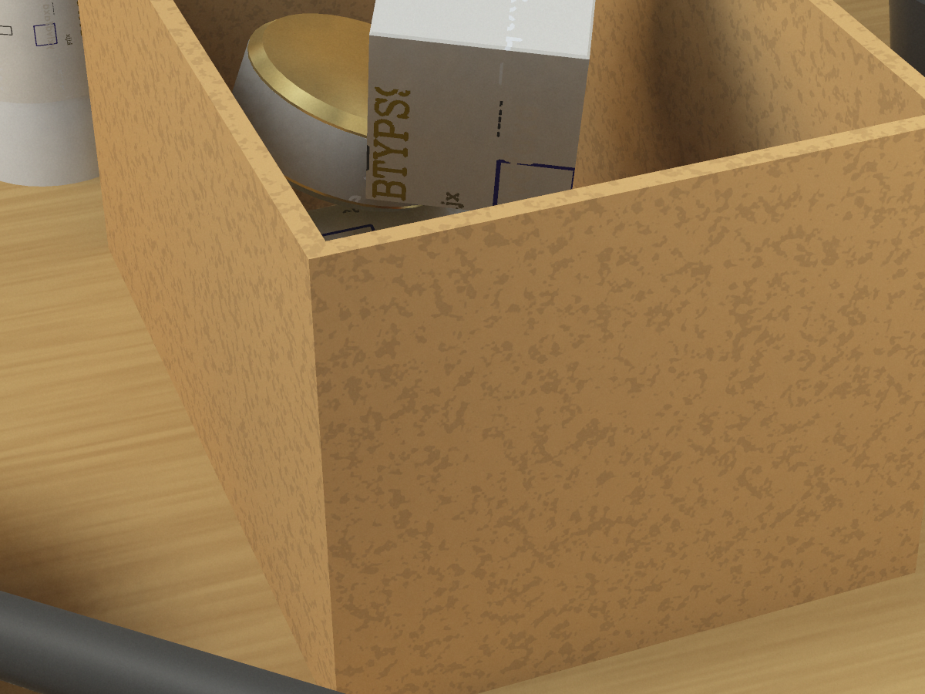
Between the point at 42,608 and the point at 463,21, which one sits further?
the point at 463,21

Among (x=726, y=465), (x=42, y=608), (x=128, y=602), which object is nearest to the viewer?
(x=42, y=608)

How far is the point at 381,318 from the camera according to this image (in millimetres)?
607

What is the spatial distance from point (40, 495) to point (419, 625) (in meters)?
0.176

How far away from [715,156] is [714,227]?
17.6 centimetres

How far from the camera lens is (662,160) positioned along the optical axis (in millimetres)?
850

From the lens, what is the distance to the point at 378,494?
2.097 ft

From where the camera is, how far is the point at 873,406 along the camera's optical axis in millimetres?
693

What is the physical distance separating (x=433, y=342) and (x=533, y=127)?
11.8 cm

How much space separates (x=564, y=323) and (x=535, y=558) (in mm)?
83

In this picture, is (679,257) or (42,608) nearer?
(42,608)

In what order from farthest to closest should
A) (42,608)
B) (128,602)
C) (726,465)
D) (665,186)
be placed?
(128,602)
(726,465)
(665,186)
(42,608)

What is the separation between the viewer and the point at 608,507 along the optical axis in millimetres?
674

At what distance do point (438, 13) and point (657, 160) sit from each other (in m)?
0.186

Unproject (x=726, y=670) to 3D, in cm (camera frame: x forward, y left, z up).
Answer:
(70.4, -8.3, -10.1)

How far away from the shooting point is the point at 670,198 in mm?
620

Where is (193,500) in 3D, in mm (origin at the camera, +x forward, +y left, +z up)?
(779, 93, -53)

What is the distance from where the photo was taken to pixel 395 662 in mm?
677

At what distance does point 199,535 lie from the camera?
763mm

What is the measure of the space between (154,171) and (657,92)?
19.3cm

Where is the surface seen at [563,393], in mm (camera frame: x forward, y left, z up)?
(644, -29, -13)

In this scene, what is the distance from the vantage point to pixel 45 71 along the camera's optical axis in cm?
92.8
